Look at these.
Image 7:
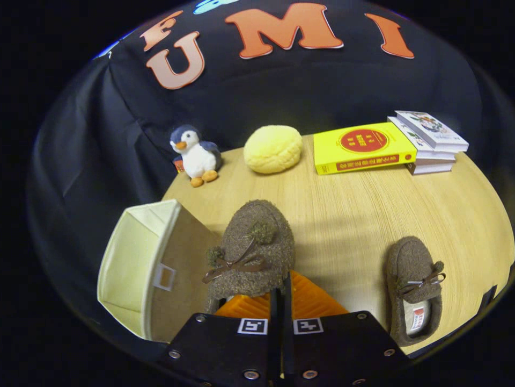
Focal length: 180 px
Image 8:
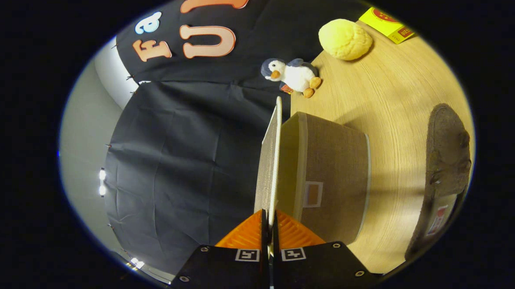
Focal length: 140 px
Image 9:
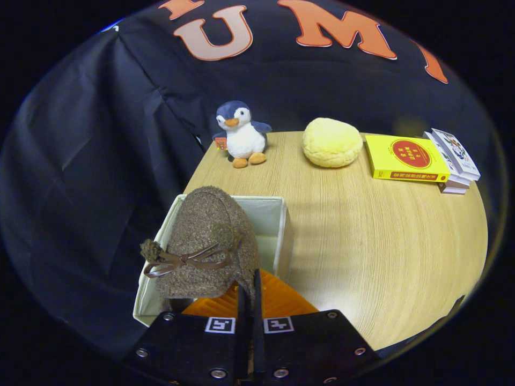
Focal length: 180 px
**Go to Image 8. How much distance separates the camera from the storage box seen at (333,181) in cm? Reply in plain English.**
From the lens, the storage box seen at (333,181) is about 17.7 centimeters away.

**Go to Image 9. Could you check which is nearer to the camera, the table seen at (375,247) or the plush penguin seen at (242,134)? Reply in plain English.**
Of the table seen at (375,247) and the plush penguin seen at (242,134), the shallower in depth is the table.

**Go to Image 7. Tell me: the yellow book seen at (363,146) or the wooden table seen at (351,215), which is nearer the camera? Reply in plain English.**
Checking the yellow book seen at (363,146) against the wooden table seen at (351,215), the one with less depth is the wooden table.

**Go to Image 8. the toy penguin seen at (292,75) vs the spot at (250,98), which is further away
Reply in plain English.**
From the camera's viewpoint, the farther of the toy penguin seen at (292,75) and the spot at (250,98) is the spot at (250,98).

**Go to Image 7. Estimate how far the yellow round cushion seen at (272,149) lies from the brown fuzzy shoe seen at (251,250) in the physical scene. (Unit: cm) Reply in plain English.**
In the real scene, the brown fuzzy shoe seen at (251,250) and the yellow round cushion seen at (272,149) are separated by 34.6 centimeters, point to point.

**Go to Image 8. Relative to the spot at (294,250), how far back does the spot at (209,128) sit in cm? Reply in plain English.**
From the viewpoint, the spot at (209,128) is farther than the spot at (294,250) by approximately 85.7 centimeters.

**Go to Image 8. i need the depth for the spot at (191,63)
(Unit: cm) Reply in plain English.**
Measured from the camera, the spot at (191,63) is 76.5 centimeters away.

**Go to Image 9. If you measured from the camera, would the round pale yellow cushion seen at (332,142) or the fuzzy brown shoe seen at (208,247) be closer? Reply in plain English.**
Of the round pale yellow cushion seen at (332,142) and the fuzzy brown shoe seen at (208,247), the one in front from the camera's view is the fuzzy brown shoe.

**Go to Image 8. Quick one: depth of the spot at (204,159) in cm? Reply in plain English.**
From the lens, the spot at (204,159) is about 85.1 centimeters away.

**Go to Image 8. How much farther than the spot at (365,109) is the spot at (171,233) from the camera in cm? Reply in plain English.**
Behind the spot at (365,109), at a greater camera distance, sits the spot at (171,233), by 38.3 centimeters.

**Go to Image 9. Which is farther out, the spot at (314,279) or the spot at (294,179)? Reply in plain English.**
Ranking the spot at (314,279) and the spot at (294,179) by depth, the farther comes out as the spot at (294,179).

